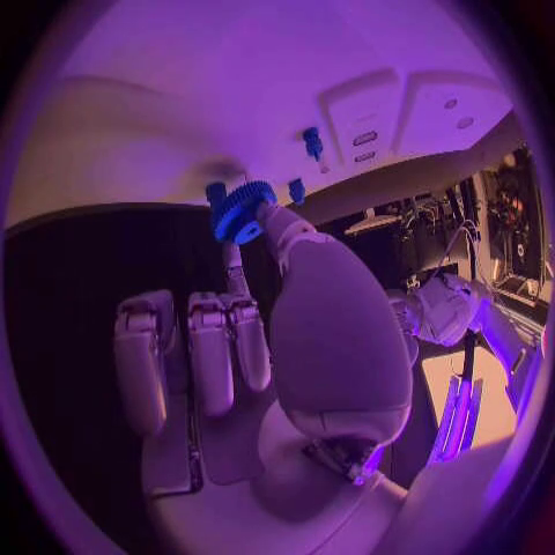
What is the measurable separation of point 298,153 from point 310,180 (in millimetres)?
76

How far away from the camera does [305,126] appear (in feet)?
0.322

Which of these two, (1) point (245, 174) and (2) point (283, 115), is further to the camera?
(1) point (245, 174)

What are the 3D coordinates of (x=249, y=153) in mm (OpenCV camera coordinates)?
(-21, -84, 116)

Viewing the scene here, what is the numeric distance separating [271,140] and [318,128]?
1.56 inches

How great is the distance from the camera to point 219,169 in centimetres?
12.3

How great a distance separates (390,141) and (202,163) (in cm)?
18.3

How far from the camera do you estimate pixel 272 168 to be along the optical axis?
5.89 inches

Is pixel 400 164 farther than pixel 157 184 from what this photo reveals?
Yes

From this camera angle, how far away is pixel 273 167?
14.8 centimetres

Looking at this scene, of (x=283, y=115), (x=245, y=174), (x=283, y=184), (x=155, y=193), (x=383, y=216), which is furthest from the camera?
(x=383, y=216)

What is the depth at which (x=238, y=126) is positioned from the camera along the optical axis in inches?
3.32

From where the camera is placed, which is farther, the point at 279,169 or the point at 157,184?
the point at 279,169

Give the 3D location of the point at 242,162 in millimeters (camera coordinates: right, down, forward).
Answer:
(-28, -83, 125)

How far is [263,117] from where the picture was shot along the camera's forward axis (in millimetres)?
82

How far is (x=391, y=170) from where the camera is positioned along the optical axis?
192 mm

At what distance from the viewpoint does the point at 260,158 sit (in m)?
0.128

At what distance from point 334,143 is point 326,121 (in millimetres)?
35

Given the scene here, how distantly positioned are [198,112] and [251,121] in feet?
0.117

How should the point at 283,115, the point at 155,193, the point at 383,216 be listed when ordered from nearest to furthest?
the point at 283,115 < the point at 155,193 < the point at 383,216

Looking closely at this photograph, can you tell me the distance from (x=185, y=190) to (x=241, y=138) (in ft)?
0.244

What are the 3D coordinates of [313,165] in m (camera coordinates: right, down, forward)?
(0.048, -0.104, 0.162)

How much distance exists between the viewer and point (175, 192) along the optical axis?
127 millimetres
